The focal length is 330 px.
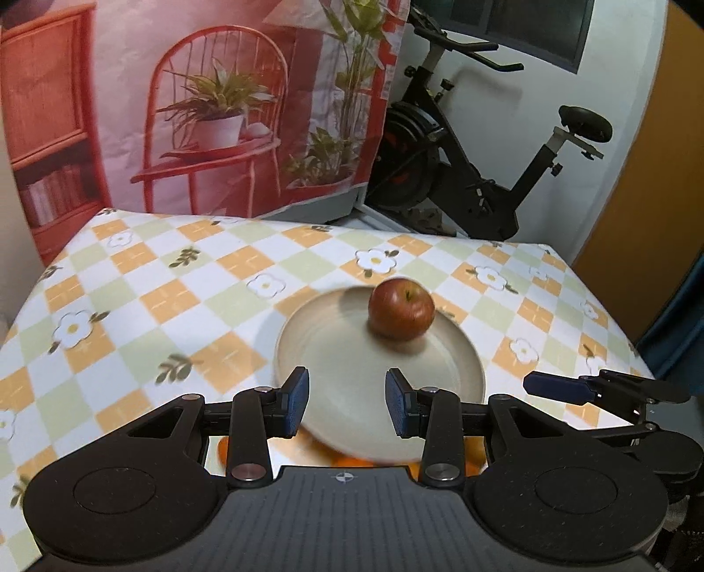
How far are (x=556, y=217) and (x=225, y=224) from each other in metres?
1.37

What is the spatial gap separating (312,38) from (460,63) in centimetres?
83.4

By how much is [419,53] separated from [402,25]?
7.40 inches

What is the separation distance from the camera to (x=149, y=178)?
2.149 feet

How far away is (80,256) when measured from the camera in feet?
1.16

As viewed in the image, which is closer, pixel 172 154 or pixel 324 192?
pixel 172 154

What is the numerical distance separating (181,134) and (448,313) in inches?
28.01

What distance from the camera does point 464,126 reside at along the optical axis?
1310mm

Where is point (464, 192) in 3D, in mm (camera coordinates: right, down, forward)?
(474, -420, 1205)

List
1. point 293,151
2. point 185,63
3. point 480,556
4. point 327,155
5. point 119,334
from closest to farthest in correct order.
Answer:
point 480,556 → point 119,334 → point 185,63 → point 293,151 → point 327,155

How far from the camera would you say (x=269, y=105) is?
78.9 centimetres

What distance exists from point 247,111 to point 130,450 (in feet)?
2.94

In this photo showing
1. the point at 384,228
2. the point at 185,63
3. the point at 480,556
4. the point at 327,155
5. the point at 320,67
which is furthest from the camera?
the point at 384,228

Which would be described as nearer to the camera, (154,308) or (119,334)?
(119,334)

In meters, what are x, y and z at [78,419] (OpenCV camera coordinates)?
(-0.238, 0.108, 0.206)

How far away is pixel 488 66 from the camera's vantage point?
1042mm

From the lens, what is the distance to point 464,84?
120.8cm

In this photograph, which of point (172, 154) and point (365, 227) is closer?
point (172, 154)

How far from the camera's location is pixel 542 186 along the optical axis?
1210 mm

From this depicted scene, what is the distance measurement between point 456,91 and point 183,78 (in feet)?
3.99

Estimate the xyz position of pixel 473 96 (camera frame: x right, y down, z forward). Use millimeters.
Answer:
(582, -914, 1214)

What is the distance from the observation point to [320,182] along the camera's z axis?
3.759ft

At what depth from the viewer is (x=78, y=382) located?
0.758ft
